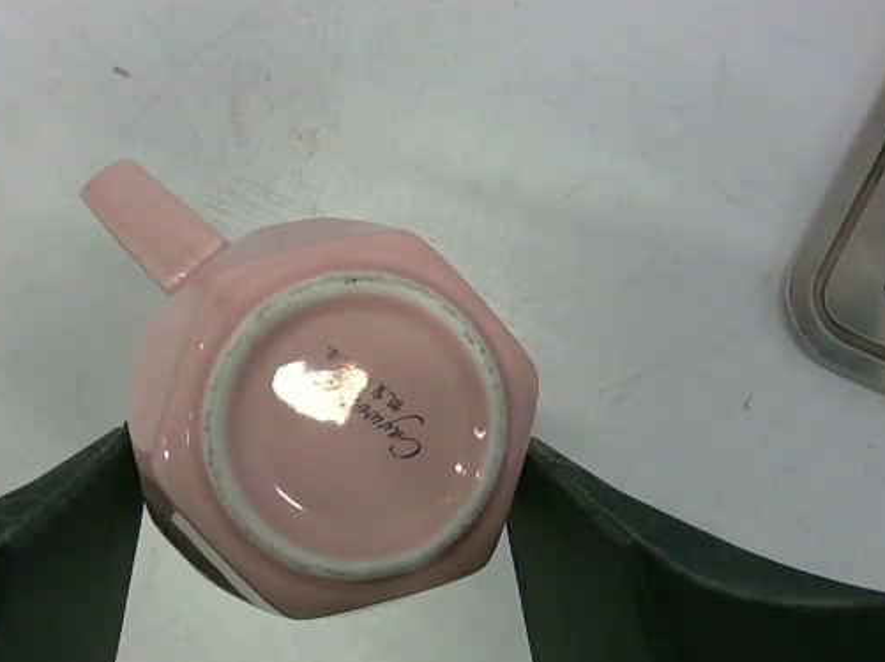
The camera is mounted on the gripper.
Prompt: open gripper how much for the pink faceted mug? No need to be exact. Answer in a sentence.
Response: The pink faceted mug measures 0.07 m across.

Prompt: Say the depth of the pink faceted mug. No need to be exact. Answer in a sentence.
Response: The pink faceted mug lies at roughly 0.11 m from the camera.

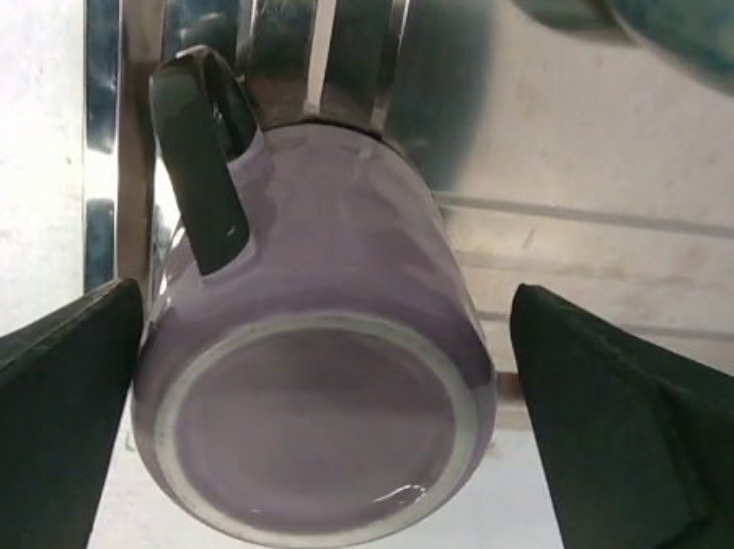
Prompt: open gripper how much for the mauve mug @ 315,404? No need to be exact. Answer in a sentence.
Response: The mauve mug @ 315,404 measures 0.07 m across.

Prompt: Say the depth of the mauve mug @ 315,404. No need to be exact. Answer in a sentence.
Response: The mauve mug @ 315,404 lies at roughly 0.13 m from the camera.

